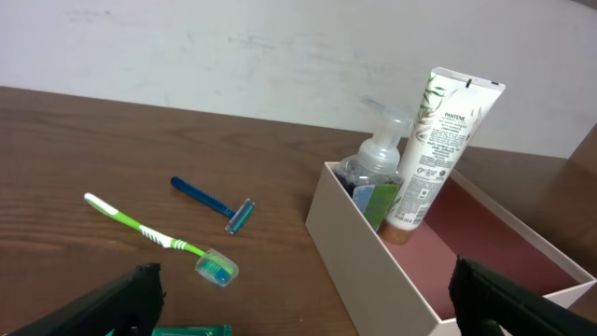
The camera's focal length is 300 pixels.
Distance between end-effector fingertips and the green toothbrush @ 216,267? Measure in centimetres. 21.6 centimetres
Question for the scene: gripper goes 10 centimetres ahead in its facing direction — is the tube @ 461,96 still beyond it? Yes
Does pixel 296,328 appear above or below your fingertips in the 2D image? Below
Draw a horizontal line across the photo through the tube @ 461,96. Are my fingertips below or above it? Below
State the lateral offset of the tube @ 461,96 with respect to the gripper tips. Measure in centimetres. Right: 15.8 centimetres
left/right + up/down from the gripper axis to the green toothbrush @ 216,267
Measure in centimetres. Left: 8.0 centimetres and down: 13.8 centimetres
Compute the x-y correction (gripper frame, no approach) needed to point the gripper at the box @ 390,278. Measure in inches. Right: 2.7 inches and down: 4.0 inches
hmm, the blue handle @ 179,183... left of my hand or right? Left
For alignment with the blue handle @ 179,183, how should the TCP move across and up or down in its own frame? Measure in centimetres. Left: 15.3 centimetres and down: 11.1 centimetres
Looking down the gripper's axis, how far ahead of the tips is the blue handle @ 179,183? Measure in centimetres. 26.2 centimetres
